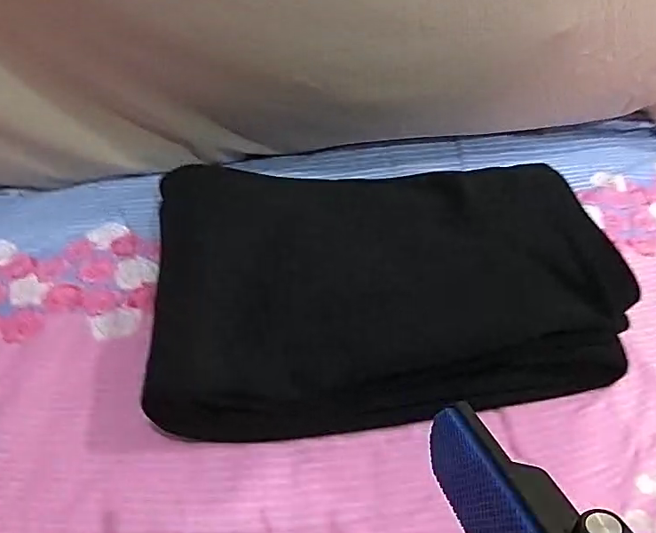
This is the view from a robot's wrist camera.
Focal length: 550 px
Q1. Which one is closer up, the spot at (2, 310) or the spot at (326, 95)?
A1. The spot at (2, 310) is nearer the lens.

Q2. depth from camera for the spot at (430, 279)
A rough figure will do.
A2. The spot at (430, 279) sits about 32 cm away.

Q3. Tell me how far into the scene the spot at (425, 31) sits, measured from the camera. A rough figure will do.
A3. Close to 37 cm.

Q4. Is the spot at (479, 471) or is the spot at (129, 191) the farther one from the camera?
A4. The spot at (129, 191).

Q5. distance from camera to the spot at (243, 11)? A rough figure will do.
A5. Close to 34 cm.

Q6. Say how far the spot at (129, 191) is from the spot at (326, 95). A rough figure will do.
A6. roughly 20 cm

